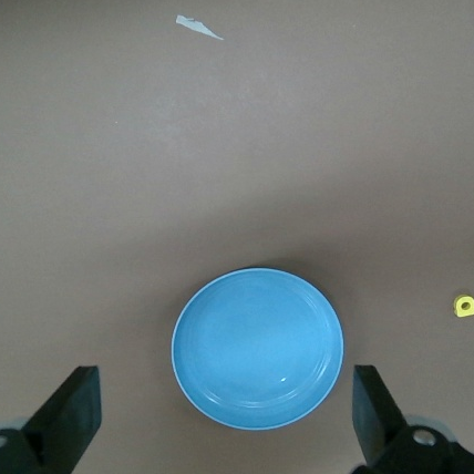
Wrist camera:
would the blue plate at (257,336) be more than 300 millimetres across
(yes/no) No.
